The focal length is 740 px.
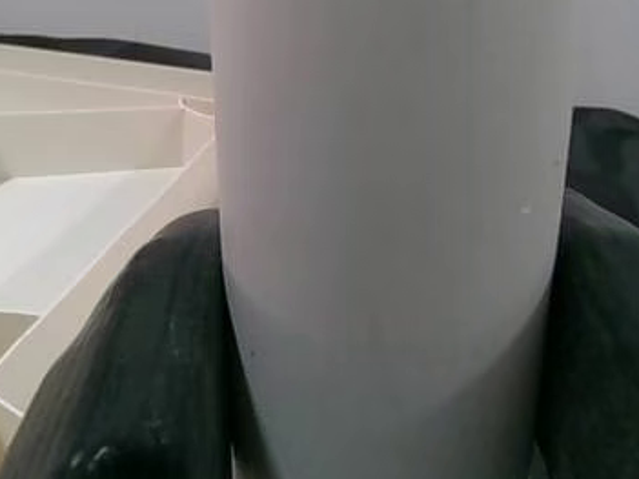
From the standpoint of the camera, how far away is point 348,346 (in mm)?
68

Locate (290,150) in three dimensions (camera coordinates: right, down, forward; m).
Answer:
(-0.002, -0.008, 0.063)

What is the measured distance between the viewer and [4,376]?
16.5cm

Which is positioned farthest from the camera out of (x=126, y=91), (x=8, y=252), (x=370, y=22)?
(x=126, y=91)

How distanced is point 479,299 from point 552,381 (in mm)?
15

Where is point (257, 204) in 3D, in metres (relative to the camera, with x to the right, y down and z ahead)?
(-0.006, -0.003, 0.067)

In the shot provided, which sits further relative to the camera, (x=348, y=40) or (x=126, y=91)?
(x=126, y=91)

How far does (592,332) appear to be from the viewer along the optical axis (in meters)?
0.07

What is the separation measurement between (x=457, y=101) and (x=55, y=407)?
1.64 inches

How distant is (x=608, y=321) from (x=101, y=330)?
0.04m

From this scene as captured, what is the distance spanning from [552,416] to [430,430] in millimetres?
14

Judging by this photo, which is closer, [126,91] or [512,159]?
[512,159]

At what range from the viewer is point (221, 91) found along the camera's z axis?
0.225 ft

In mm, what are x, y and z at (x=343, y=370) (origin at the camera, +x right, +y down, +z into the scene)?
(2, 12, 69)

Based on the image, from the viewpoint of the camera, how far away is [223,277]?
2.98 inches

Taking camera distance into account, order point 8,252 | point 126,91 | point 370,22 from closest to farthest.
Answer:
point 370,22 → point 8,252 → point 126,91

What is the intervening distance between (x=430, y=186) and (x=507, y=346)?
0.062ft

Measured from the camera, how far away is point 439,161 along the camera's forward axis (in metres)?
0.06

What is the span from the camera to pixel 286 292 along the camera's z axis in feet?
0.22

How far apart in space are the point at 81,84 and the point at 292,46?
373 millimetres

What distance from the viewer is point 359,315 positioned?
6.6cm

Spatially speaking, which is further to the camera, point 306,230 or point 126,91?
point 126,91

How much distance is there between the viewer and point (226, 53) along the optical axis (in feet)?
0.21
